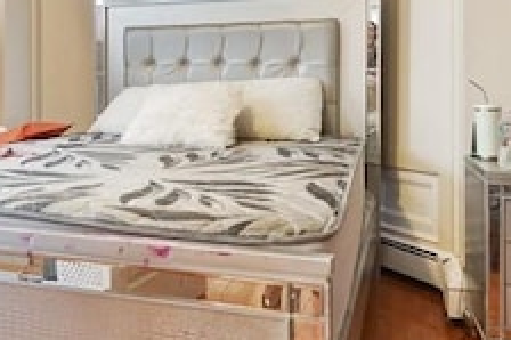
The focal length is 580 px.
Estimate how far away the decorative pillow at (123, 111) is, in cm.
276.4
